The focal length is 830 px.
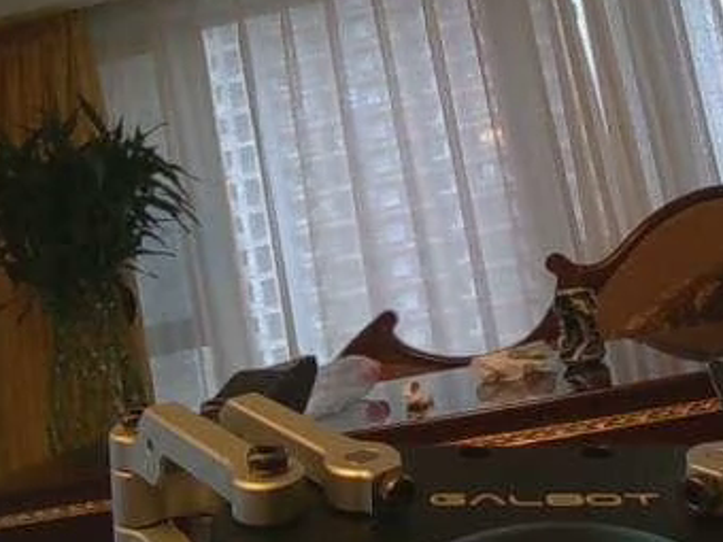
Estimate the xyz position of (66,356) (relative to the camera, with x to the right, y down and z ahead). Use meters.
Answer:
(-0.891, 0.253, 2.730)

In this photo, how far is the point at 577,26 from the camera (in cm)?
306.6

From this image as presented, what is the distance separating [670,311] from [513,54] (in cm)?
137.5

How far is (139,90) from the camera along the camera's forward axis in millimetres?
3540

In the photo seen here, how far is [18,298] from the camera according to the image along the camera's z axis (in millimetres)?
3460

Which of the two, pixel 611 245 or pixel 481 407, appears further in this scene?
pixel 611 245

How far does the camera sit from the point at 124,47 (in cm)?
355.4

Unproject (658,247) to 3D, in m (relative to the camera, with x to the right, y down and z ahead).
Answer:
(0.879, -0.066, 2.381)

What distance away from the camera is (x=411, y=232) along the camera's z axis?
127.36 inches

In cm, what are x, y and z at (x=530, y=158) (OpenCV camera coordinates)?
(64.8, -43.1, 311.4)

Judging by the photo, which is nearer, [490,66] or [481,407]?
[481,407]

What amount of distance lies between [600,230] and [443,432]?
7.557ft

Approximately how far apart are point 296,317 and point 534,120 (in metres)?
1.209

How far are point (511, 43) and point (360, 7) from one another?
629 millimetres

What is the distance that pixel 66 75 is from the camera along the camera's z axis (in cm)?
343.3

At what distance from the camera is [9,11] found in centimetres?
323.2

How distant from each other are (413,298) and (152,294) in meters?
1.085

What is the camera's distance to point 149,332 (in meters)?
3.543

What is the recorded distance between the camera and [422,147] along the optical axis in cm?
322.0

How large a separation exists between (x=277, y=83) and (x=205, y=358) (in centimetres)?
113.5
